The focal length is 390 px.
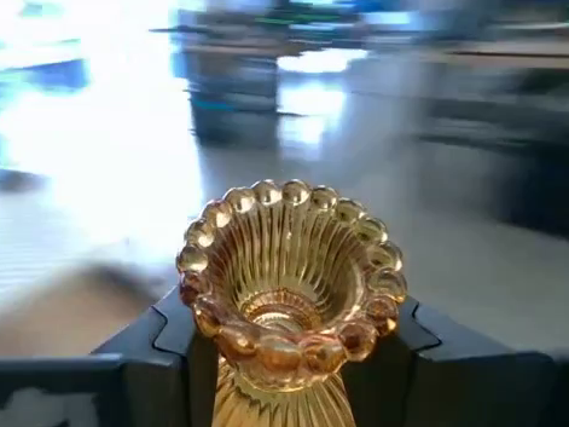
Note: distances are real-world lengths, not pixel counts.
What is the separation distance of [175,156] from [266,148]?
785mm

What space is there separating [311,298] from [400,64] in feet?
11.523

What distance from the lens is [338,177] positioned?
2946 millimetres

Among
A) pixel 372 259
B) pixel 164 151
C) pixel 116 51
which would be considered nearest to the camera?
pixel 372 259

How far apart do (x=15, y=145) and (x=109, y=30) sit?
1.337m

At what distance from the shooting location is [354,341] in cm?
6.3

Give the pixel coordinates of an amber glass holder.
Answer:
[284,286]

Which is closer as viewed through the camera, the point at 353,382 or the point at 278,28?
the point at 353,382

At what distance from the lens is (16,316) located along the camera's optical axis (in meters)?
0.487

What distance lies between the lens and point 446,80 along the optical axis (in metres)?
2.654

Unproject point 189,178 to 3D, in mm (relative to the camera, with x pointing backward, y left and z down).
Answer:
(-2750, 683, -251)

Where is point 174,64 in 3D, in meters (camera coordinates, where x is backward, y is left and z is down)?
(-3.557, 1.025, -1.385)

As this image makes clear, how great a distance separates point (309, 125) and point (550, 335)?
2.438 m

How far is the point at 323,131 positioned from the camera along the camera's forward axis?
3.511 meters

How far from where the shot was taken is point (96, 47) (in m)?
3.435

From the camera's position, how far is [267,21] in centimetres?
335.6

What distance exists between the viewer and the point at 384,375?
7.2cm

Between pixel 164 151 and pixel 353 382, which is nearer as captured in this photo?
pixel 353 382
